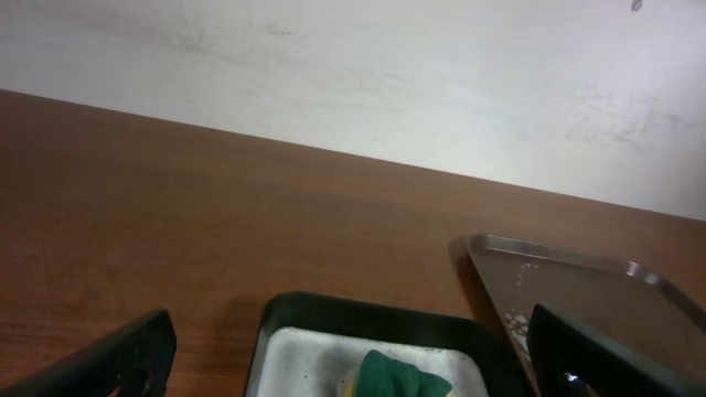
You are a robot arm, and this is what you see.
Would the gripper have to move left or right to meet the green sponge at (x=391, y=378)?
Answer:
Right.
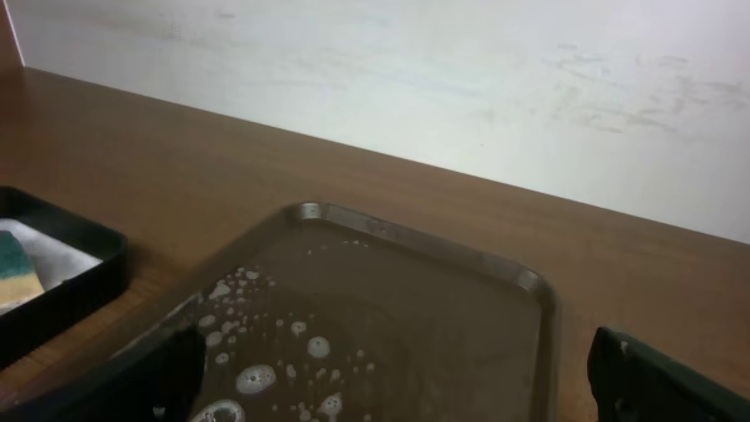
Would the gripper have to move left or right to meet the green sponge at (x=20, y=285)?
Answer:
Left.
